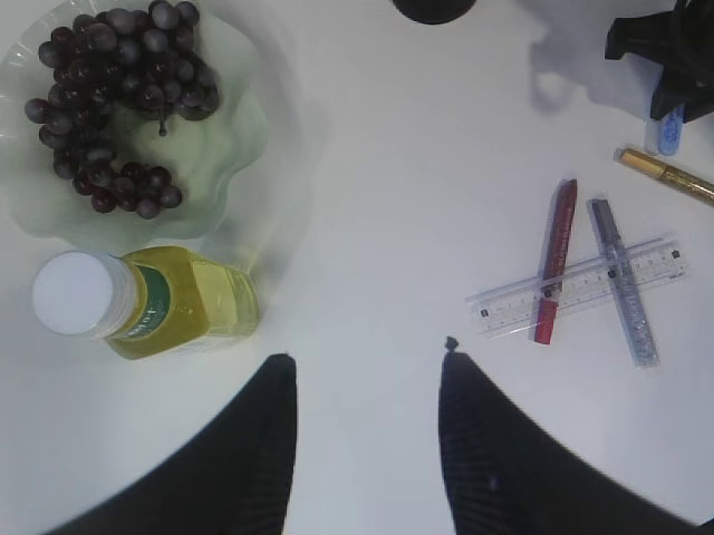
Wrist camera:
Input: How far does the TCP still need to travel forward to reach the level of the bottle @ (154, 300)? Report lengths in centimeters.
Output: 15 cm.
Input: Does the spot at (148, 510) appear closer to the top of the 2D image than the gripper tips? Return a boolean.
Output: False.
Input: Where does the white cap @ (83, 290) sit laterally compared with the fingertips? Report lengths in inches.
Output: 5 in left.
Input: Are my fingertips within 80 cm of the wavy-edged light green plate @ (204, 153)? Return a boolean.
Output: True
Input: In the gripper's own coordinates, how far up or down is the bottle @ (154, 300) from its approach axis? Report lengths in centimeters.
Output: 5 cm down.
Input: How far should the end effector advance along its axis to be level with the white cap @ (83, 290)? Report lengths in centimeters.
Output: 12 cm.
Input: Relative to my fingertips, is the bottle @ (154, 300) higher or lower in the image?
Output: Higher.
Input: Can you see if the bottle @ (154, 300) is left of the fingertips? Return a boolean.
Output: True
